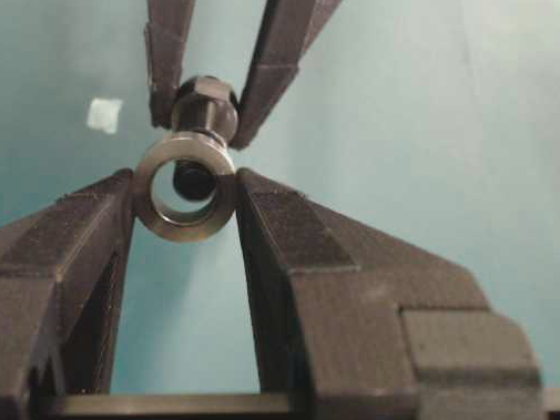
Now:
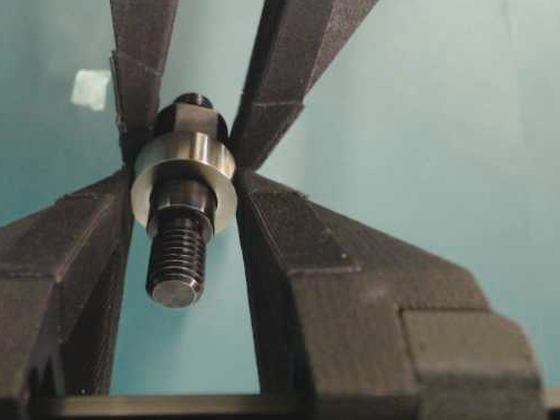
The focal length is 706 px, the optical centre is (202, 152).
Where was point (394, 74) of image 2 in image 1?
[376, 94]
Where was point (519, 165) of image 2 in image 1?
[491, 176]
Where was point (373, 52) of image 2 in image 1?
[357, 75]
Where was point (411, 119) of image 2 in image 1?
[393, 132]
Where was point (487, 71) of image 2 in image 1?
[459, 94]
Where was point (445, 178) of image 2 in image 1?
[424, 185]
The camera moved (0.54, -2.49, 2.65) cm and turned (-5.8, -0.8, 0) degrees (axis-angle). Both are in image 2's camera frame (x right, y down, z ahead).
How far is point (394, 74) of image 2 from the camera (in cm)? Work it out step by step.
Match in image 1: (376, 94)
Lens distortion: small
With the camera's turn undone = (376, 94) rotated by (5.8, 0.8, 0) degrees = (389, 21)
Shift in y = 21 - 74 = -53 px
Pixels from centre = 21 - 152 = -131 px
Depth = (focal length * move down - pixels from centre * move ahead) / shift = (706 * (-2.49) - (-131) * 2.65) / (-53) = (-1757.94 - (-347.15)) / (-53) = -1410.79 / (-53) = 26.6 cm
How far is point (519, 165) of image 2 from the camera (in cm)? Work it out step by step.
Match in image 1: (491, 176)
Lens distortion: small
With the camera's turn undone = (491, 176) rotated by (5.8, 0.8, 0) degrees = (503, 104)
Shift in y = 104 - 165 = -61 px
Pixels from centre = 104 - 152 = -48 px
Depth = (focal length * move down - pixels from centre * move ahead) / shift = (706 * (-2.49) - (-48) * 2.65) / (-61) = (-1757.94 - (-127.2)) / (-61) = -1630.74 / (-61) = 26.7 cm
